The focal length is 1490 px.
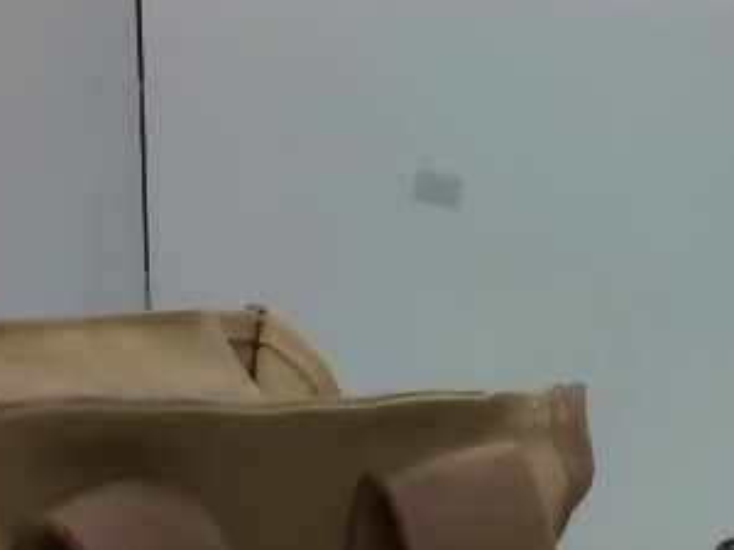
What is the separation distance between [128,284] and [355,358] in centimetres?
15.7

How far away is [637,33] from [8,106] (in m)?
0.370

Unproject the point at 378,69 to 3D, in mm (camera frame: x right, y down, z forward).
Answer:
(7, -130, 947)

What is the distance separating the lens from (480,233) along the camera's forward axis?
92.5 centimetres

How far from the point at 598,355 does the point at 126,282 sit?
1.008 ft

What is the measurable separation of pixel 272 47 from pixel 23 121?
181 mm

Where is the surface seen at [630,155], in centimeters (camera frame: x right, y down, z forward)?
(15.8, -7.2, 89.7)

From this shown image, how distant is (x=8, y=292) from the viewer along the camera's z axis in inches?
33.24

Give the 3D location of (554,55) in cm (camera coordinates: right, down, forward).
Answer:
(11.4, -13.4, 91.2)

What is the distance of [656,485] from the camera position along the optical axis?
0.891m

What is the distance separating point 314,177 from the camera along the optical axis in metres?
0.958

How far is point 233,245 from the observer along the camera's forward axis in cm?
97.5

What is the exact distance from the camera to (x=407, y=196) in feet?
3.083

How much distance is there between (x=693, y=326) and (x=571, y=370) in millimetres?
78

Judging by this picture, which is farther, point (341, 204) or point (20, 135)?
point (341, 204)

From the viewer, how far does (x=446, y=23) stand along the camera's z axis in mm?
934

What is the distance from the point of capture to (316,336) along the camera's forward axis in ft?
3.134

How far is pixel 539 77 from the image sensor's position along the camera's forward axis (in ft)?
3.001

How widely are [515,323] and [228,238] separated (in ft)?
0.650
